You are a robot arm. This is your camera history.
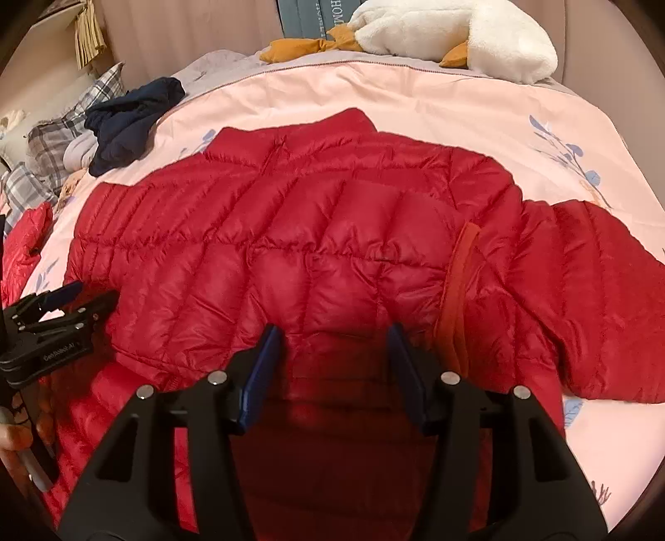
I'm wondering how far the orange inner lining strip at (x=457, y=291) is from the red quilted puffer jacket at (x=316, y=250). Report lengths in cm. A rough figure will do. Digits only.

7

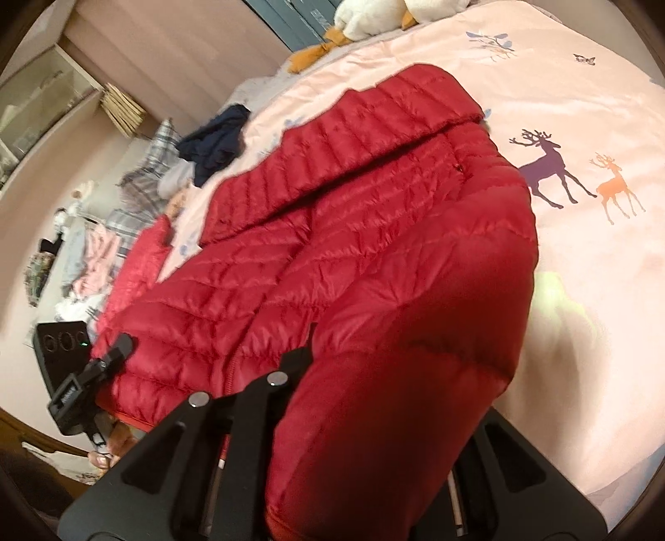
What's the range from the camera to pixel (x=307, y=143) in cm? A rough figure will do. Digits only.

28

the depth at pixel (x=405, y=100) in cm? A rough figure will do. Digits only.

23

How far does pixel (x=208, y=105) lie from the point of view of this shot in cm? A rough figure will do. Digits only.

129

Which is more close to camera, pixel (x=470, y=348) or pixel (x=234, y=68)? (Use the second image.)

pixel (x=470, y=348)

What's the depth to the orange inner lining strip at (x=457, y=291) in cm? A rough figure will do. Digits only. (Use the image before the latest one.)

11

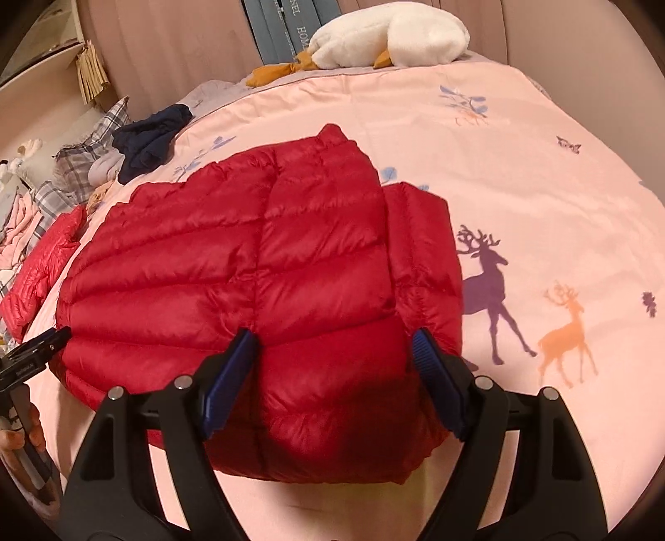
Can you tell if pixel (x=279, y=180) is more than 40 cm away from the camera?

No

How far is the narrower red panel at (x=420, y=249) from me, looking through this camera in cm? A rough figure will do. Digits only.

13

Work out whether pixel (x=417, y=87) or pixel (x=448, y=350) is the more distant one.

pixel (x=417, y=87)

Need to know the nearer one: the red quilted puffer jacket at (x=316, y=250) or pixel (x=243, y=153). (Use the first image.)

red quilted puffer jacket at (x=316, y=250)

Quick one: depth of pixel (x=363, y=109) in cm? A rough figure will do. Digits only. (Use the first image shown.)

33

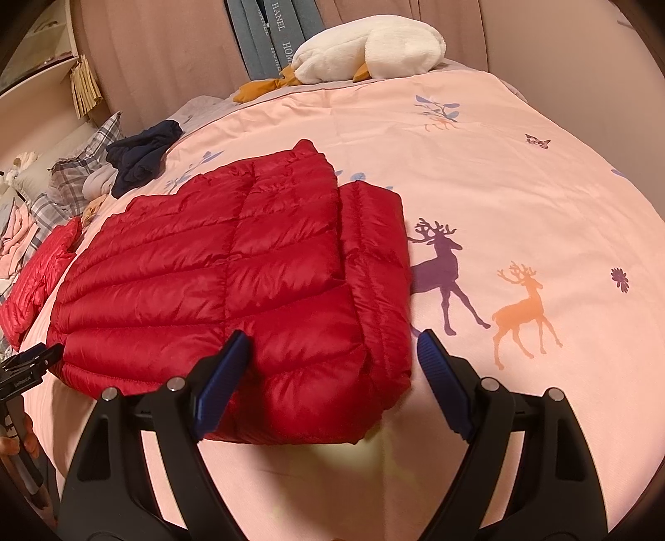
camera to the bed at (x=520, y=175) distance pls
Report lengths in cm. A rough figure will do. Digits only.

24

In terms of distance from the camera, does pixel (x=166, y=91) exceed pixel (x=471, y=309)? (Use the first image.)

Yes

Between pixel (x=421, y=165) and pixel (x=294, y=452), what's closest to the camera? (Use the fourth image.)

pixel (x=294, y=452)

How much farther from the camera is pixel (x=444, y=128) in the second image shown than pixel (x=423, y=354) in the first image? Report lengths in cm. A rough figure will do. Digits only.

13

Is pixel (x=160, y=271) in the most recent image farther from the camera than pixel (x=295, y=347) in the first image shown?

Yes

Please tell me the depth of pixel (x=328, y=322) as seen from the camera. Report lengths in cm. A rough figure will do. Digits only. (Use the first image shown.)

12

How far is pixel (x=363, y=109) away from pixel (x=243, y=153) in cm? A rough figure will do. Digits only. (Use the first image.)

21

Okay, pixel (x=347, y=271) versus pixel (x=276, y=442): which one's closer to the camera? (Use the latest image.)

pixel (x=276, y=442)

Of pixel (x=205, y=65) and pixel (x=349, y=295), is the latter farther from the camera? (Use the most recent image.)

No

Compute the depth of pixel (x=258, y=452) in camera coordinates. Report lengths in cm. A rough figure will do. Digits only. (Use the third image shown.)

9

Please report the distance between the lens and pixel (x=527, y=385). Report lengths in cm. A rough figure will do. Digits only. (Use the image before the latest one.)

10

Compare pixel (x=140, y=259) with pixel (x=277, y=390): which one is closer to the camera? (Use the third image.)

pixel (x=277, y=390)

